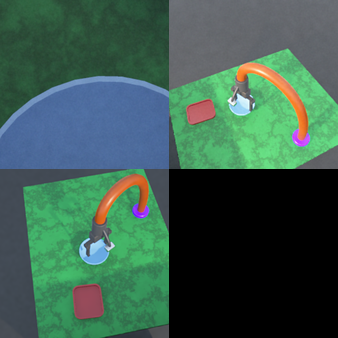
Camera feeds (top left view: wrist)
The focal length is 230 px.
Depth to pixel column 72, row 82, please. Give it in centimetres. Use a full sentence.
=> The range from the camera to pixel column 72, row 82 is 12.7 centimetres.
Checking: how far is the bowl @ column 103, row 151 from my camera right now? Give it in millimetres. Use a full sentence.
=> From where the picture was taken, the bowl @ column 103, row 151 is about 173 millimetres away.
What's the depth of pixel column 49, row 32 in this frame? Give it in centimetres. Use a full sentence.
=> Seen from the camera, pixel column 49, row 32 lies at a depth of 17.0 centimetres.
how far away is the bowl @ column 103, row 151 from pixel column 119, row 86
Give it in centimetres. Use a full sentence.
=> The actual distance between pixel column 119, row 86 and the bowl @ column 103, row 151 is close to 6.0 centimetres.
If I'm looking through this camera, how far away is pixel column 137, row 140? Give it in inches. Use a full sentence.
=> Pixel column 137, row 140 sits 6.8 inches from the camera.
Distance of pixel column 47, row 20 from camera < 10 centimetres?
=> No.
